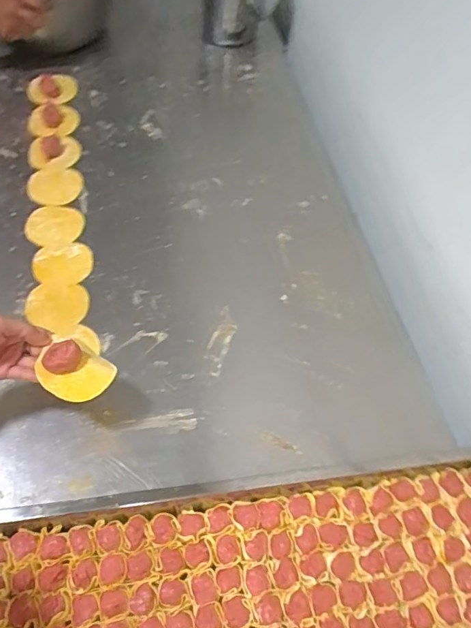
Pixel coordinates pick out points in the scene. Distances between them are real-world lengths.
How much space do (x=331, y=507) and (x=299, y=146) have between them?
1.977 ft

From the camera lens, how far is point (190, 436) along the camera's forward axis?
561mm

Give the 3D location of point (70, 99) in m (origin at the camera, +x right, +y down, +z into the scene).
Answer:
(-0.287, -0.355, 0.880)

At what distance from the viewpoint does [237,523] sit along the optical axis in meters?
0.477

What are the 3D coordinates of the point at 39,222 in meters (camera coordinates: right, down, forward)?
(-0.292, -0.131, 0.722)

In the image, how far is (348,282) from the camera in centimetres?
72.6

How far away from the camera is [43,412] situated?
0.548 metres

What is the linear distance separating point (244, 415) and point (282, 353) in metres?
0.105

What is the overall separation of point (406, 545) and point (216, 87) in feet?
2.650

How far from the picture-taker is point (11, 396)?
0.549m

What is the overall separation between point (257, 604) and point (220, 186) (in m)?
0.610

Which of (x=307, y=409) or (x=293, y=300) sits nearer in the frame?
(x=307, y=409)

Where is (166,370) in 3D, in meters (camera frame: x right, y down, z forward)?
(-0.089, 0.074, 0.608)

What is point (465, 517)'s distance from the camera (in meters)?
0.511

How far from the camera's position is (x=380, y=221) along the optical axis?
2.877ft

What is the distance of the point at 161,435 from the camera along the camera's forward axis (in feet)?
1.827

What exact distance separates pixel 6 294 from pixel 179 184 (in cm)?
32.1

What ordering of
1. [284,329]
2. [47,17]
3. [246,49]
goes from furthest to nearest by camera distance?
1. [246,49]
2. [47,17]
3. [284,329]

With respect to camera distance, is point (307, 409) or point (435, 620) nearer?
point (435, 620)

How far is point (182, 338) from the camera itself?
0.638 m

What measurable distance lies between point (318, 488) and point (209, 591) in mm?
160

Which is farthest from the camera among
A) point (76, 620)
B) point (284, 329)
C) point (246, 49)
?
point (246, 49)

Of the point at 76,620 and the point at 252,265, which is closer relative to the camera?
the point at 76,620
